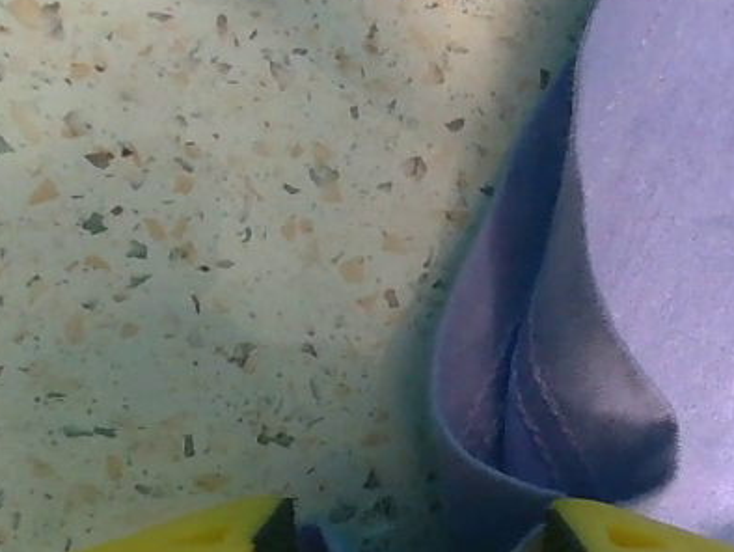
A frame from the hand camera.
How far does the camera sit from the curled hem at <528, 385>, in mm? 106 millimeters
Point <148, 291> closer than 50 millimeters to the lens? no
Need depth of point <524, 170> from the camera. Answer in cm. 11.0 centimeters
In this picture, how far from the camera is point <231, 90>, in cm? 9.7 centimeters
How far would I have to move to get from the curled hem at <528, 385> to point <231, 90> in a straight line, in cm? 5.9 centimeters
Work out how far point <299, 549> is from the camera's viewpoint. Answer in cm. 10.4 centimeters
